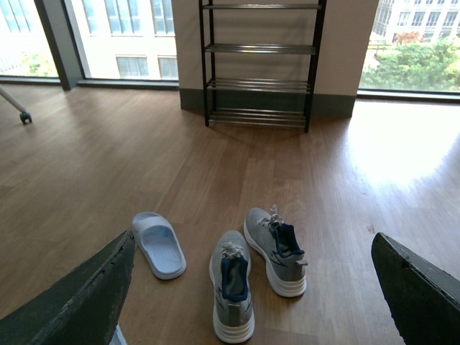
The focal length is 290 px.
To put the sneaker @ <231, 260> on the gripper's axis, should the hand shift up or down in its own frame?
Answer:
down
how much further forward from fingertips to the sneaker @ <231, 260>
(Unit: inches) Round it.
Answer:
~12 in
